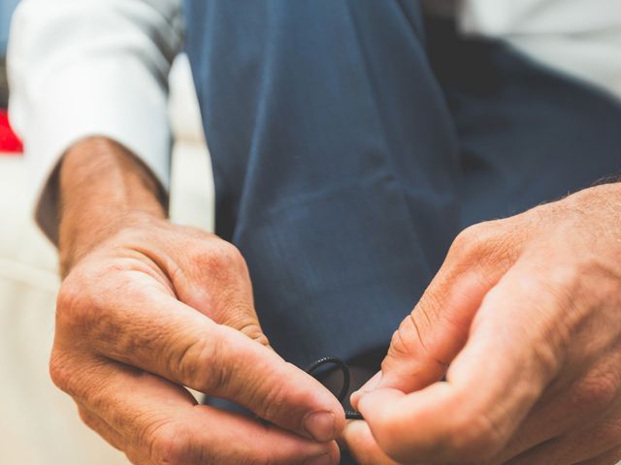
[request] What's the minimum gripper opening that fits around the shirt cuff?
[reply] 8.8 centimeters
